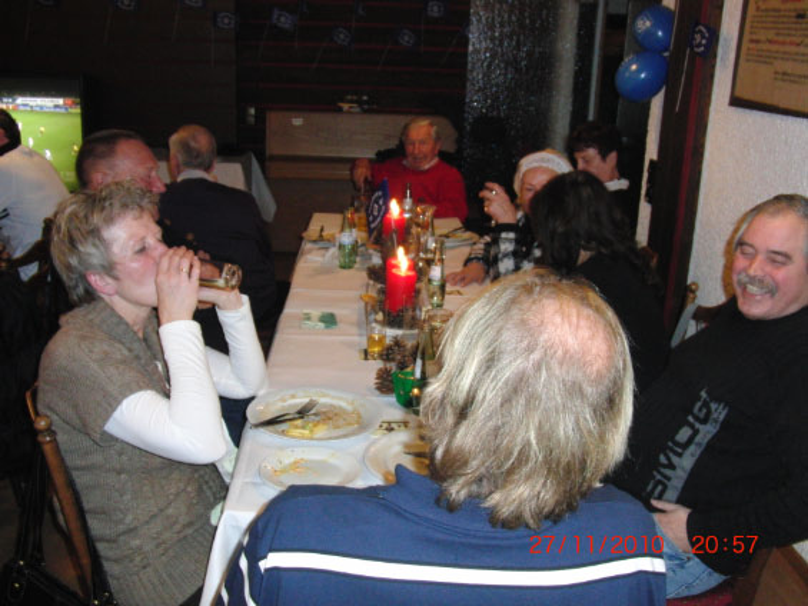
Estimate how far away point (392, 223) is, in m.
3.110
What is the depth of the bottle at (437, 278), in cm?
252.1
